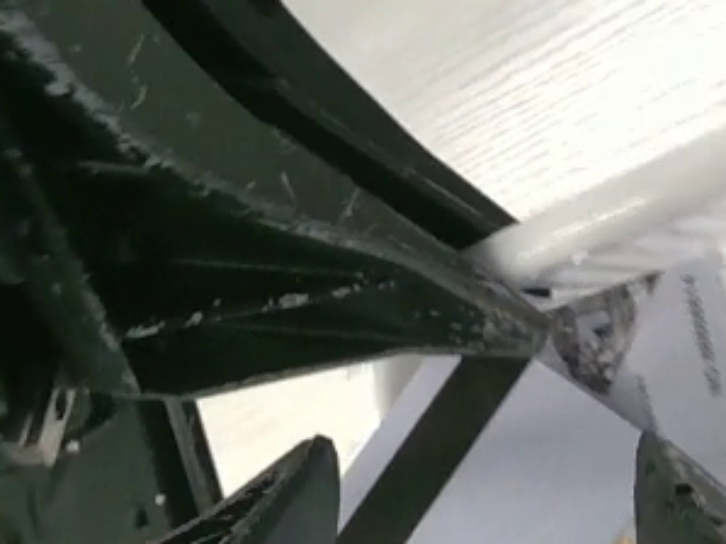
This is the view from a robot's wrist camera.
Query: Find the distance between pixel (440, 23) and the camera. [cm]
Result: Approximately 28.5cm.
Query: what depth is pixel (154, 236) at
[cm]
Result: The camera is 16.8cm from pixel (154, 236).
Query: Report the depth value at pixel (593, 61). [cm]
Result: The depth is 25.5cm.
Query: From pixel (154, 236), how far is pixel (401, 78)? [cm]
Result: Approximately 14.1cm.
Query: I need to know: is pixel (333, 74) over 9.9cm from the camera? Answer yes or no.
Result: Yes
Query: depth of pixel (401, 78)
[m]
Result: The depth is 0.291m.
